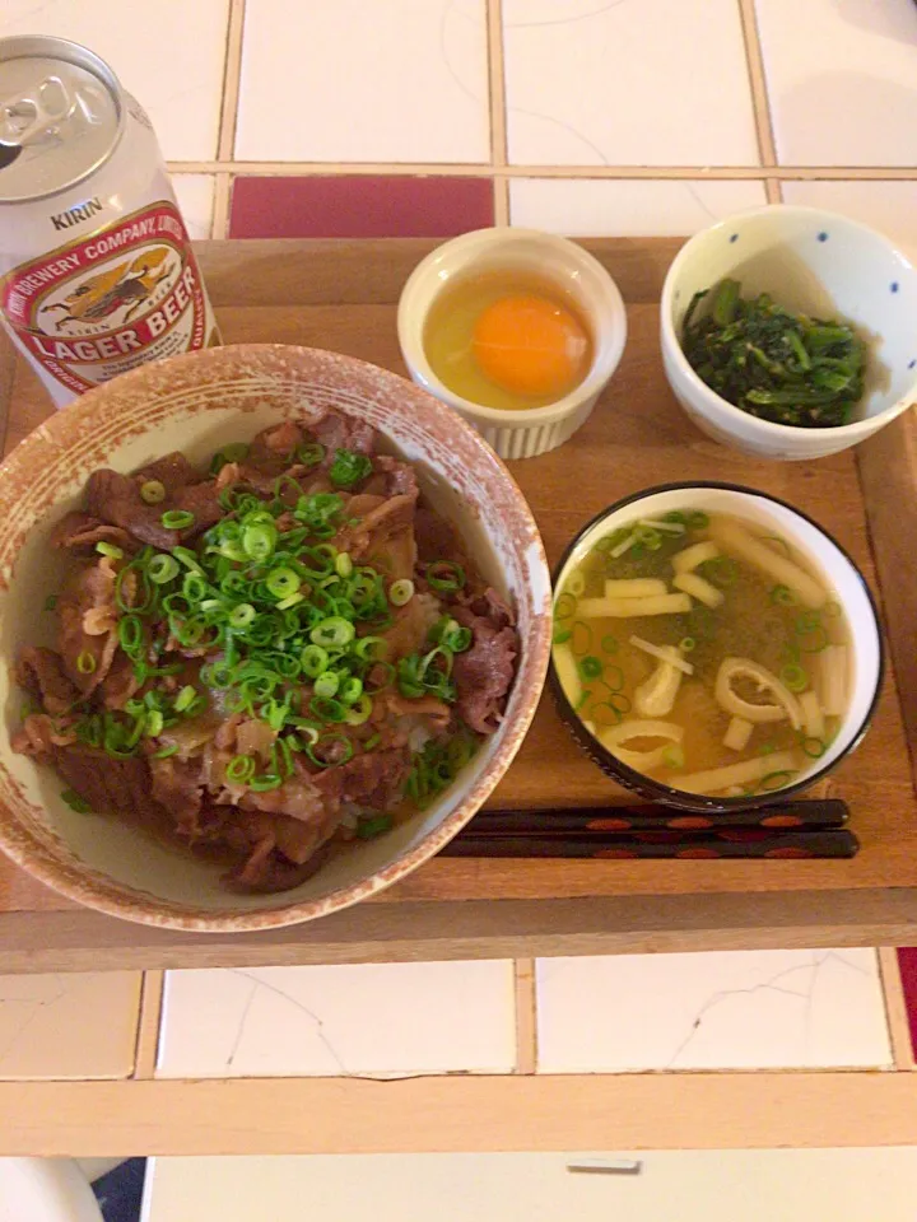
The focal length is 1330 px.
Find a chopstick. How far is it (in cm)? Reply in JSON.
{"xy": [660, 833], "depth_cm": 45.3}
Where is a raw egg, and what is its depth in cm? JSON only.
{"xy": [507, 340], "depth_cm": 50.9}
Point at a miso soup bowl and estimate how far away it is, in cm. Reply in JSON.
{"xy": [824, 565], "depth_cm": 47.5}
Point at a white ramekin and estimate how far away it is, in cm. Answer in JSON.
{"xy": [550, 269], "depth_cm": 50.8}
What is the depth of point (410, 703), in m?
0.422
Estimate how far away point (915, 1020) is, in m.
0.498
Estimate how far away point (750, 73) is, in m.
0.636
